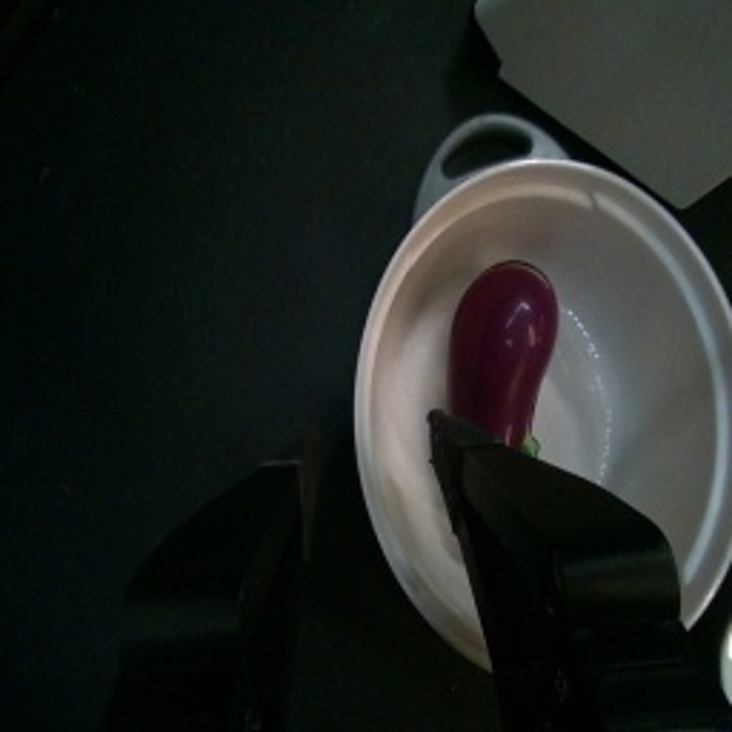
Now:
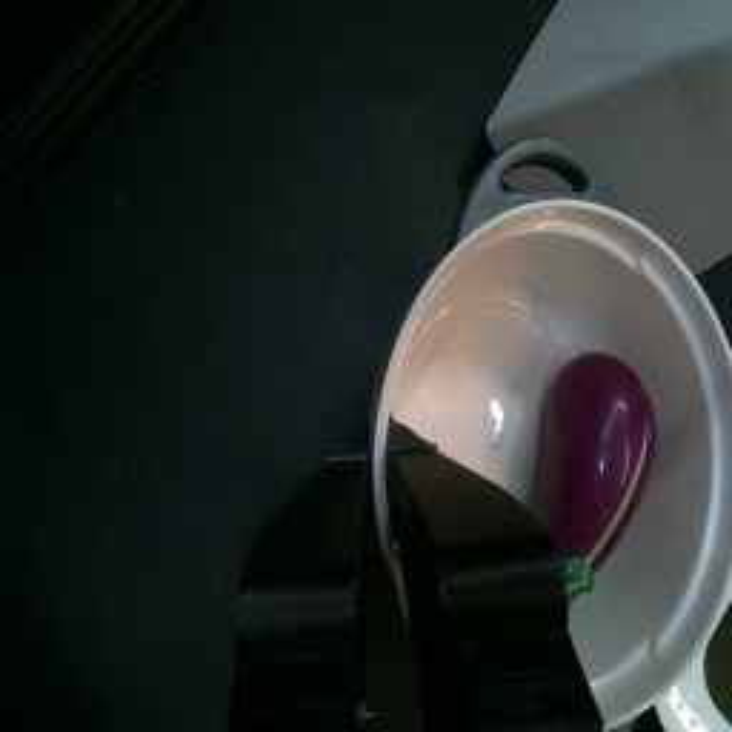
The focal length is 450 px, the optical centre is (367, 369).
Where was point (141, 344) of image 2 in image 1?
[85, 340]
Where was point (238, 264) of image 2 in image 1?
[190, 229]
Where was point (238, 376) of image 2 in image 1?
[200, 362]
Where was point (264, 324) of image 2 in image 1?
[225, 296]
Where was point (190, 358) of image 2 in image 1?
[142, 349]
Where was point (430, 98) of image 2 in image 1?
out of view
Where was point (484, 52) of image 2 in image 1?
out of view
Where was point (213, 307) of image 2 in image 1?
[164, 284]
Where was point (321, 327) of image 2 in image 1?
[293, 290]
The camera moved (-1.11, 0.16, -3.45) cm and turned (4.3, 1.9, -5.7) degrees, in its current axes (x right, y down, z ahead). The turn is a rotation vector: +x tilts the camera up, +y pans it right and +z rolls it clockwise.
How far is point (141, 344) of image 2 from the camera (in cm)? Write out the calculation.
Match in image 1: (85, 340)
Lens distortion: small
With the camera's turn undone = (85, 340) rotated by (-4.3, -1.9, 5.7) degrees = (68, 344)
Disparity in x = 68 − 141 = -73 px
Pixels from centre = 68 − 367 = -299 px
Depth = (focal length × move right − pixels from centre × move ahead) ÷ disparity = (450 × (-1.11) − (-299) × (-3.45)) ÷ (-73) = (-499.5 − 1031.55) ÷ (-73) = -1531.05 ÷ (-73) = 21.0 cm
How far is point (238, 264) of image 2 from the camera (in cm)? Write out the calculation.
Match in image 1: (190, 229)
Lens distortion: small, but non-square pixels can throw off triangulation
Depth ≈ 21.0 cm
